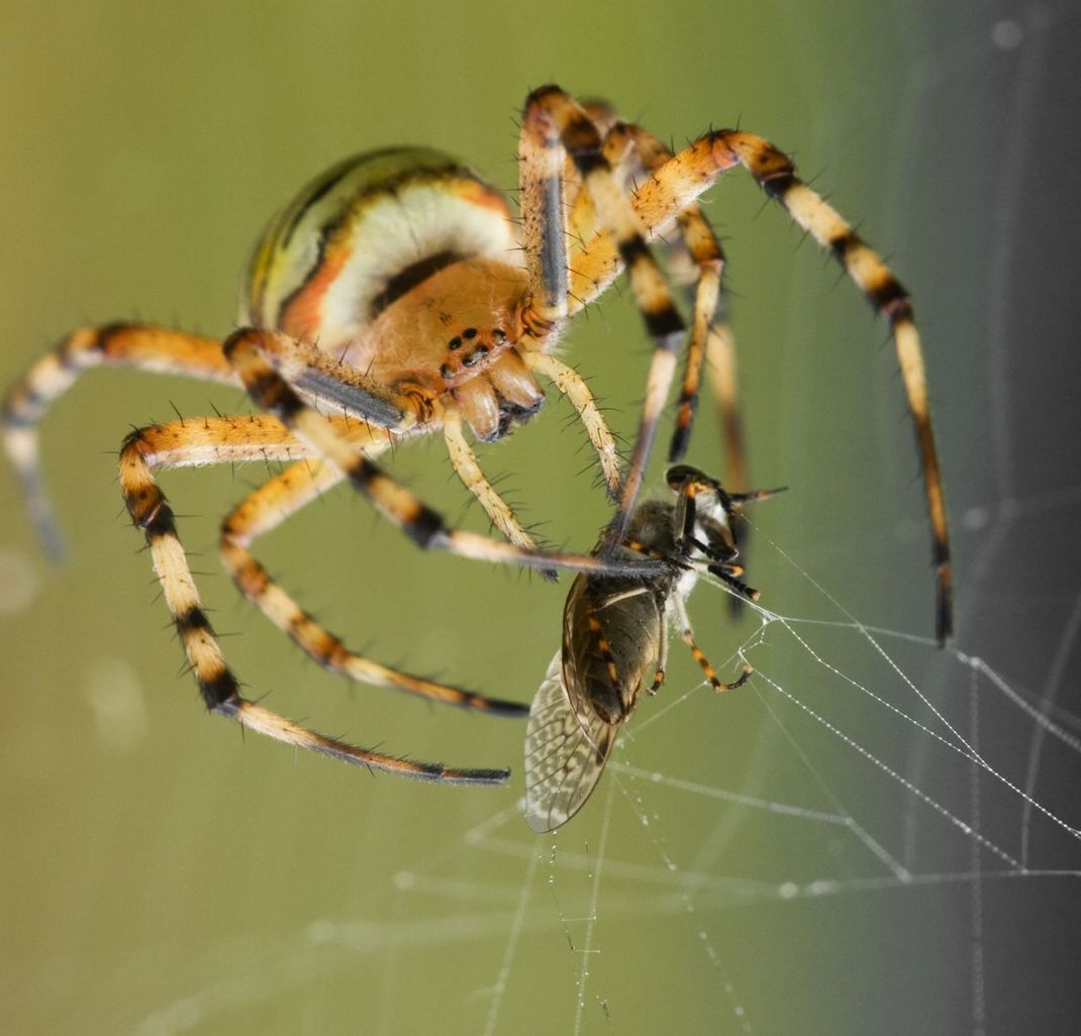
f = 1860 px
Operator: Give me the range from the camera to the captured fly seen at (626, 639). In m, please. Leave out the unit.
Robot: 0.047
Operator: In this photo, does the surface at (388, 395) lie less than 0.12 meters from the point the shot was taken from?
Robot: Yes
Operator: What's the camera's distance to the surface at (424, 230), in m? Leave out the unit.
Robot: 0.063
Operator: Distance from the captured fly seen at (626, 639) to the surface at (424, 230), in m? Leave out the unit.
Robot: 0.022
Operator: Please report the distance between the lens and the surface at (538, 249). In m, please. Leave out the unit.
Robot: 0.057
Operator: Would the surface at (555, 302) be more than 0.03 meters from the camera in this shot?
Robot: Yes
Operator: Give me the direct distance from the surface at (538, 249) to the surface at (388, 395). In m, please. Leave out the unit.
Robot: 0.007
